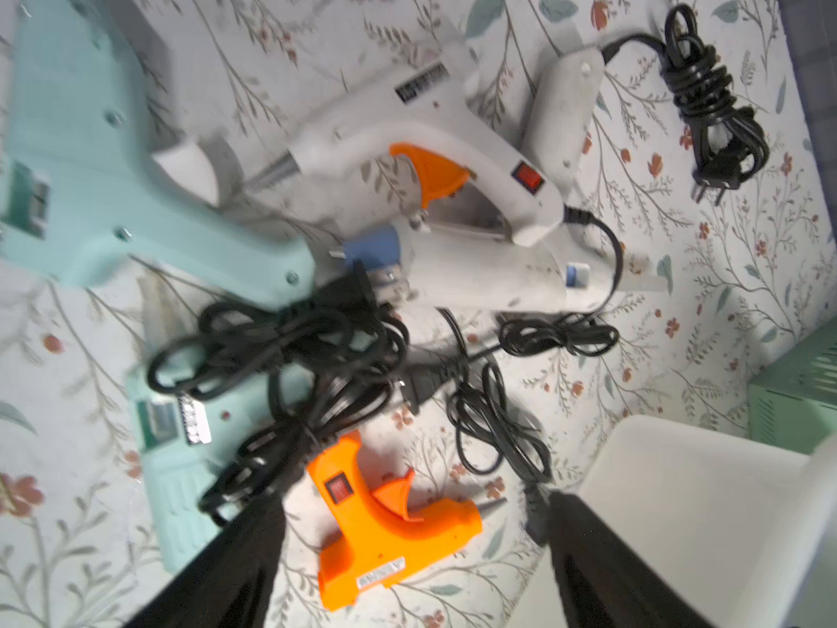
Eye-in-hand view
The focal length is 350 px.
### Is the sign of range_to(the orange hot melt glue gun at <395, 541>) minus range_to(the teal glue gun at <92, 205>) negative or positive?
Positive

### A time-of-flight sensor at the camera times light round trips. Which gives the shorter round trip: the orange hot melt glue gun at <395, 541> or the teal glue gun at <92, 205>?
The teal glue gun

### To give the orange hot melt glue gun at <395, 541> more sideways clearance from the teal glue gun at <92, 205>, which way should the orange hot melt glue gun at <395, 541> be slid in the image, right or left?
Right

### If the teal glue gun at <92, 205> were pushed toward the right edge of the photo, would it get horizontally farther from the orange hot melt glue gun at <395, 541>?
No

